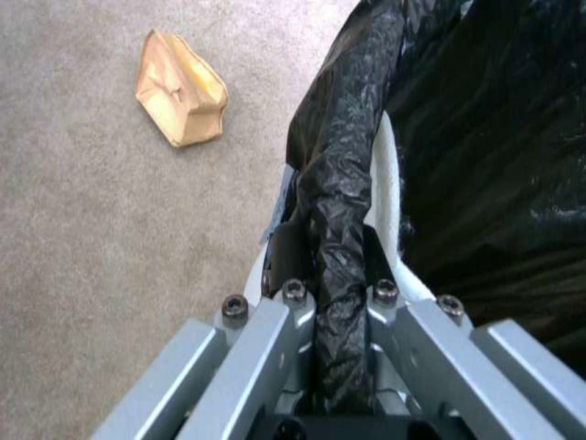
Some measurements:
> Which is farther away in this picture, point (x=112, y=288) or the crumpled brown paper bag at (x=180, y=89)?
The crumpled brown paper bag at (x=180, y=89)
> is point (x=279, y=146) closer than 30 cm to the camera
Nope
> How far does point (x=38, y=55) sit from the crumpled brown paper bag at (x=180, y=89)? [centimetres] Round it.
23 cm
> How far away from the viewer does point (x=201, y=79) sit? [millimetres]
531 mm
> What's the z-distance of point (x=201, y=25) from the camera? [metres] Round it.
0.67 m
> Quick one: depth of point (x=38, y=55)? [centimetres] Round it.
48 cm
